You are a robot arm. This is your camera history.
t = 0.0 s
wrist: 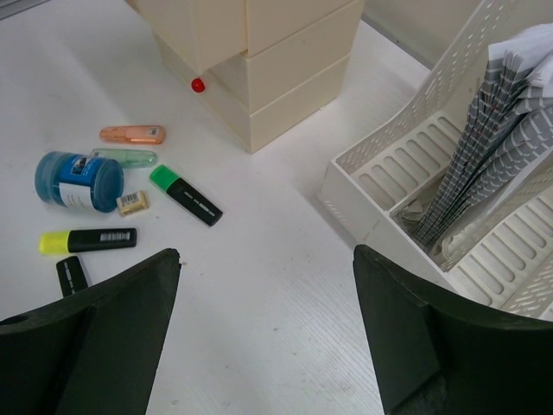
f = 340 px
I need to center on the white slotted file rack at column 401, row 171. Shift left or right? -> right
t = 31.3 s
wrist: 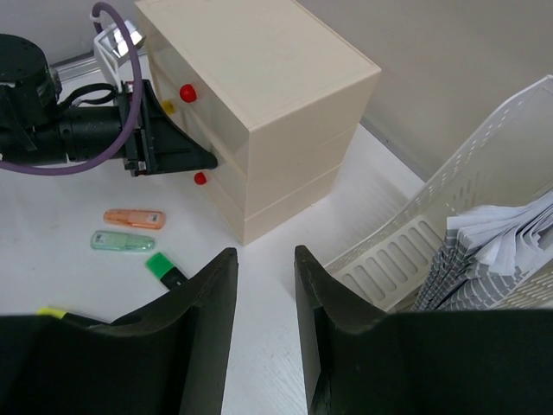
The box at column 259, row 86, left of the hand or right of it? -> left
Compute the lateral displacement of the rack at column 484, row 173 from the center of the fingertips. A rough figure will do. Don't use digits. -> right by eleven inches
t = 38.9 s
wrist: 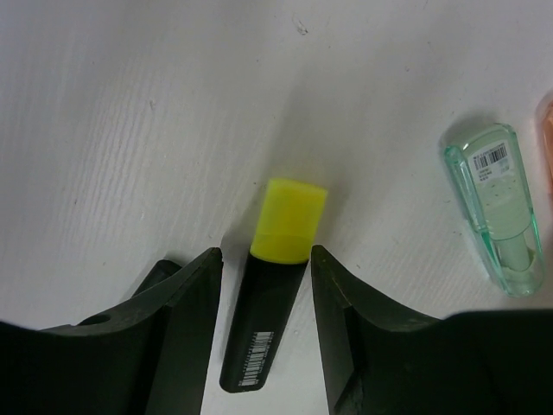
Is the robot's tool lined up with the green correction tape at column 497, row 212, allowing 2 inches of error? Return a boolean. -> false
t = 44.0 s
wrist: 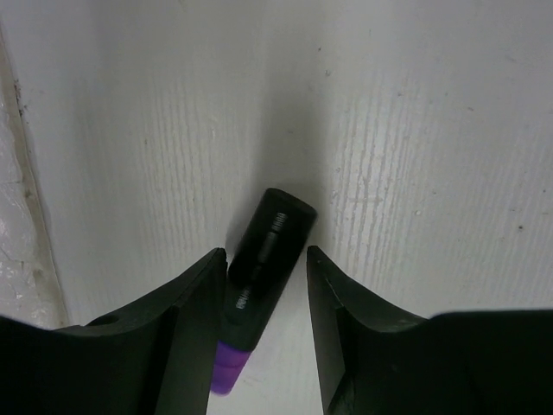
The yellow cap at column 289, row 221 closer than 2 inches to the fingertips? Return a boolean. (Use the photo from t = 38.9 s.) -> true
